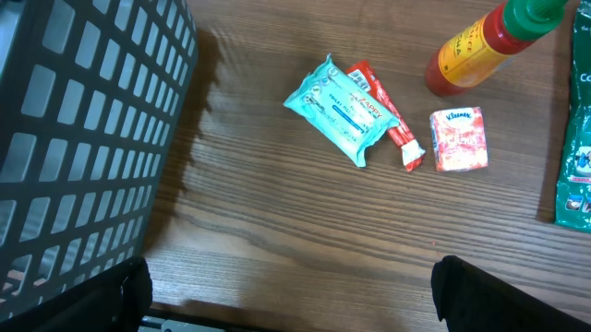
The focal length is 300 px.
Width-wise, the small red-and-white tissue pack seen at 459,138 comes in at 0.059m.
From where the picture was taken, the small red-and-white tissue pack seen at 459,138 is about 0.355m away.
